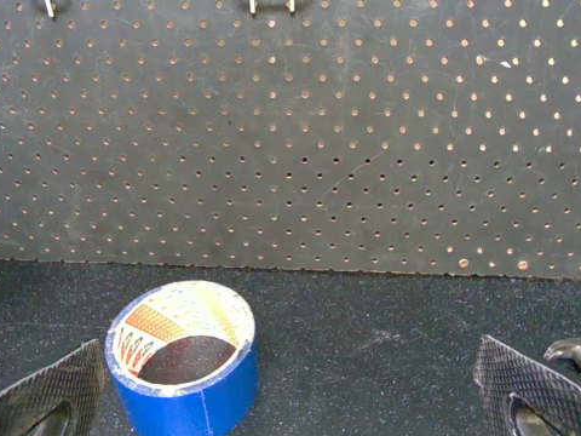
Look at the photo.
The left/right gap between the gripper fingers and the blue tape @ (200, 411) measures 5.1 centimetres to the left.
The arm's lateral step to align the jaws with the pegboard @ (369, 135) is 5.8 centimetres to the right.
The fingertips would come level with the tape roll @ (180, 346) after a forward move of 13.8 centimetres.
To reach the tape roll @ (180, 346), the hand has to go left.
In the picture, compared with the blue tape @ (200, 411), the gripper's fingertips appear higher.
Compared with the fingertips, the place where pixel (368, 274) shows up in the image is higher.
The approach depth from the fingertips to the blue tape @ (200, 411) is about 6.6 centimetres.
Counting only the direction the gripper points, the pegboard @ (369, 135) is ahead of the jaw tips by 24.0 centimetres.
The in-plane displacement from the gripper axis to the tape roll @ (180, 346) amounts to 8.4 centimetres to the left and 14.6 centimetres down.
